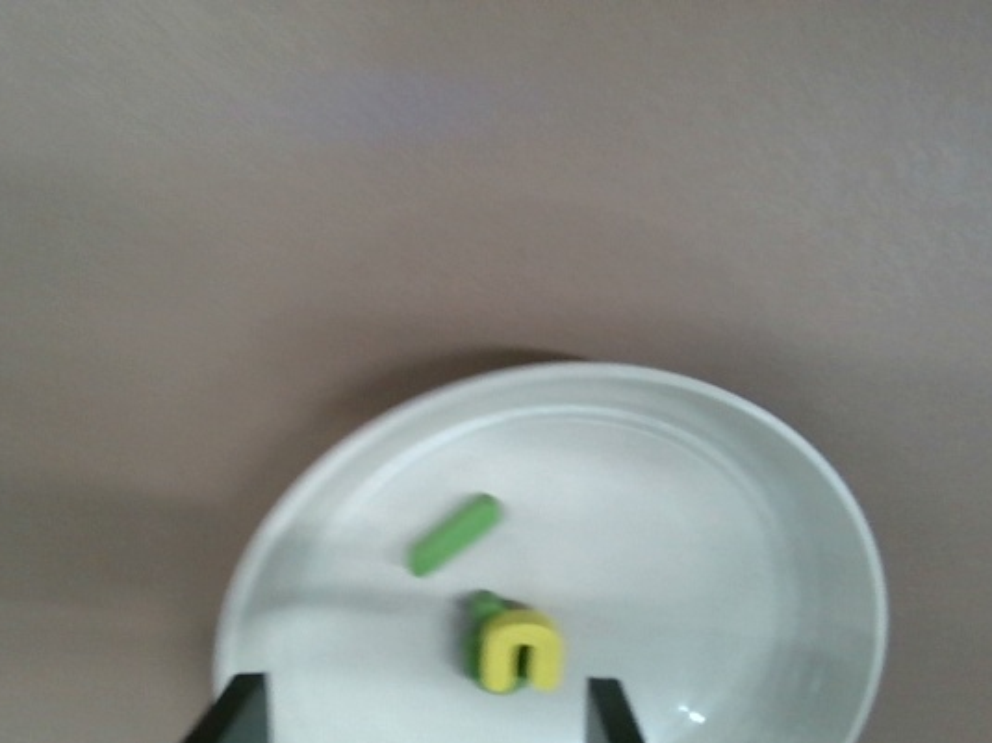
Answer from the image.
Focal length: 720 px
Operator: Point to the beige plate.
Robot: 772,464
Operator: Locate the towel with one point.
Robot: no towel in this image
